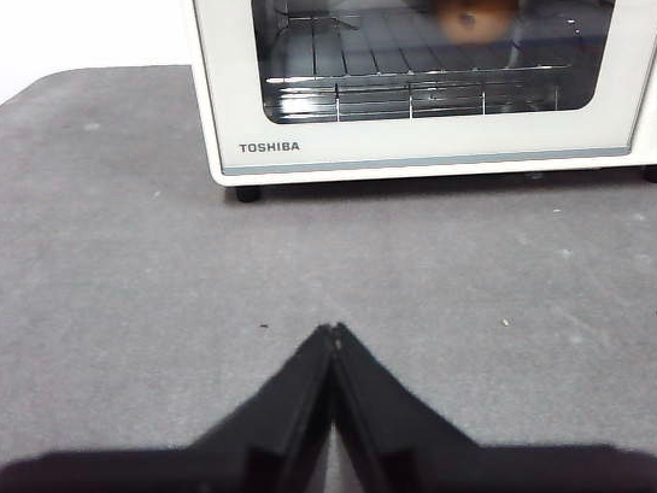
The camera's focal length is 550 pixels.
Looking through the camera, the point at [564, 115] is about 14.6 inches away.
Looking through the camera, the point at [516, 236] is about 14.4 inches away.
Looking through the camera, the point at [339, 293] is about 12.9 inches away.
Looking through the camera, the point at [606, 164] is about 15.3 inches away.
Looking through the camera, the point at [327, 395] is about 4.3 inches away.
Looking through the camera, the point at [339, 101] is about 14.4 inches away.
